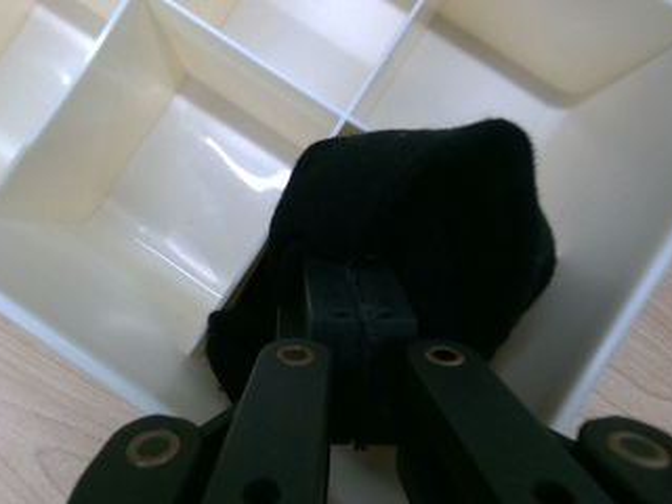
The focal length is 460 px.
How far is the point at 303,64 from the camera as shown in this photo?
0.151 meters

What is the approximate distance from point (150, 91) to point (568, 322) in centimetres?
12.4

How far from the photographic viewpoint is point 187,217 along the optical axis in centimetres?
14.7

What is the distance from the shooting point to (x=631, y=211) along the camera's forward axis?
0.302 feet

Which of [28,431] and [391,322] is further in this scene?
[28,431]

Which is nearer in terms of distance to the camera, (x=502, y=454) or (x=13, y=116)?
(x=502, y=454)

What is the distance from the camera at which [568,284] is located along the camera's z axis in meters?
0.100

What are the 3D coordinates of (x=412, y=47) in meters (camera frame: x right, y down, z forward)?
(0.025, -0.067, 0.151)

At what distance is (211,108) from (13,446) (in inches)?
5.11

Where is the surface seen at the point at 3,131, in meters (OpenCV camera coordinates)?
(-0.111, -0.040, 0.143)

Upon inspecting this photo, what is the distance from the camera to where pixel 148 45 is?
4.63 inches

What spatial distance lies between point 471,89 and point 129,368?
0.444 ft

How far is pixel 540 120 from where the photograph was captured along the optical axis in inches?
6.13

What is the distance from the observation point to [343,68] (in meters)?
0.152

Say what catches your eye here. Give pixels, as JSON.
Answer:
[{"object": "black sock", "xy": [414, 221]}]

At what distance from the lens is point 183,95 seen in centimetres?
14.8

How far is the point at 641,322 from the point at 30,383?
203 mm
